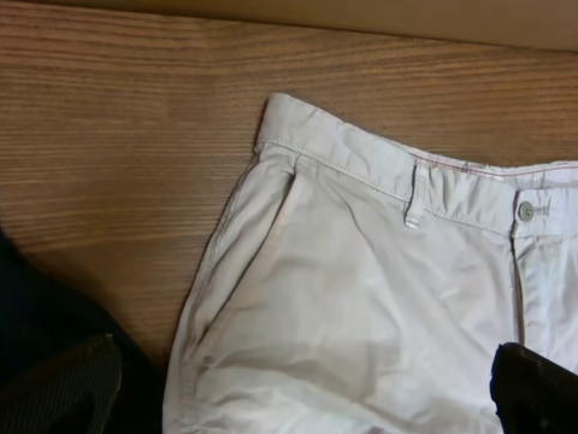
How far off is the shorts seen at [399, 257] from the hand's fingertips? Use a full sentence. Right now, the shorts seen at [399, 257] is 22.6 centimeters from the gripper tips.
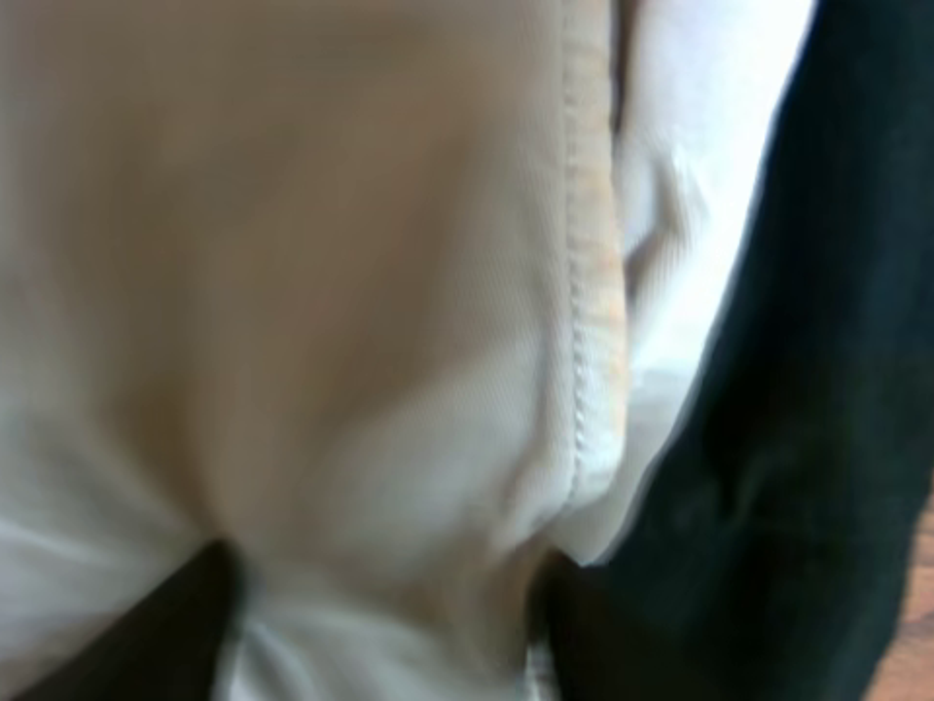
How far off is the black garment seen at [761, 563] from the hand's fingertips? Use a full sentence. Right now, the black garment seen at [761, 563] is 6.3 centimeters from the gripper tips.
